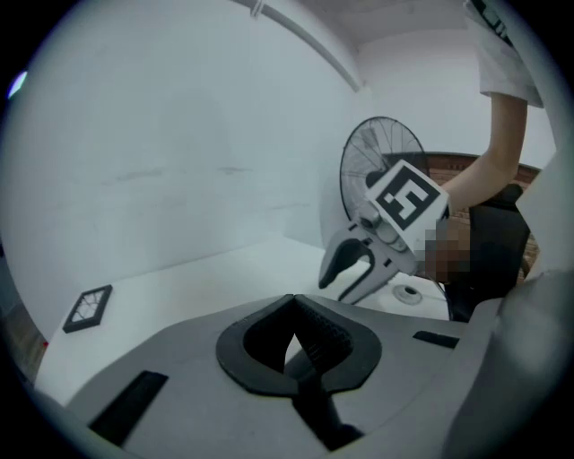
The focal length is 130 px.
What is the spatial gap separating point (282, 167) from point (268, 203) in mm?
181

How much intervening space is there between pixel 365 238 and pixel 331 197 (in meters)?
0.757

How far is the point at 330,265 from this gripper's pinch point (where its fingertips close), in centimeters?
10.6

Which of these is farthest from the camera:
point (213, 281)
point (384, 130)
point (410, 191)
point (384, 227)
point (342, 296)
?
point (384, 130)

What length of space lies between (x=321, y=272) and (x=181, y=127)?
0.545 metres

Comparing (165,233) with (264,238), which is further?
(264,238)

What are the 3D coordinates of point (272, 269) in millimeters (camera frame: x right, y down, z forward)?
(-48, 112, 363)

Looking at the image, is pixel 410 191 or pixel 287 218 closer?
pixel 410 191

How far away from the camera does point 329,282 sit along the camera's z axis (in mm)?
204

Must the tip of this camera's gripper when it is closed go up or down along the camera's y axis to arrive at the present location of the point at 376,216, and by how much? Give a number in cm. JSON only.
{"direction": "up", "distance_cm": 6.8}

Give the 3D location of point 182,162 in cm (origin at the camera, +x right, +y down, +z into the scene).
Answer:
(-32.3, -20.1, 32.1)

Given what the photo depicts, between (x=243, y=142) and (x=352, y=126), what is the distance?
3.552 ft

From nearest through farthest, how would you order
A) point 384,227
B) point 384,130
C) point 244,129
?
point 384,227, point 244,129, point 384,130

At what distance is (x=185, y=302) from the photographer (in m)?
0.220

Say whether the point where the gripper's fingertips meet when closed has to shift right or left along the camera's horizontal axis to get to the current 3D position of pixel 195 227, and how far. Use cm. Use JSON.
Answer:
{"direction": "left", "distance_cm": 30.9}

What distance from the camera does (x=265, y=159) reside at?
20.19 inches

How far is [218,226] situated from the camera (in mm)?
436

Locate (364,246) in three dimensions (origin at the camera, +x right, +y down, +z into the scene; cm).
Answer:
(10.3, 2.3, 17.2)

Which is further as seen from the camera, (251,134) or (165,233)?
(251,134)

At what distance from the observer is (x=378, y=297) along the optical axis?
230 millimetres

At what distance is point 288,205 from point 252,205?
0.608 ft

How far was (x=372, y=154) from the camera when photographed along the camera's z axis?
664 mm

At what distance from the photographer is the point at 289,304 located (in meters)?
0.100

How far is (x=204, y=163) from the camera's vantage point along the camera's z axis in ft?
1.206

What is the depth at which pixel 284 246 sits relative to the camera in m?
0.526

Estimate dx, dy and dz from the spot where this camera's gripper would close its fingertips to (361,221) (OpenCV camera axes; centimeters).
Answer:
(8.3, -6.3, 5.0)

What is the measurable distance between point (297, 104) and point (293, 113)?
0.244 ft
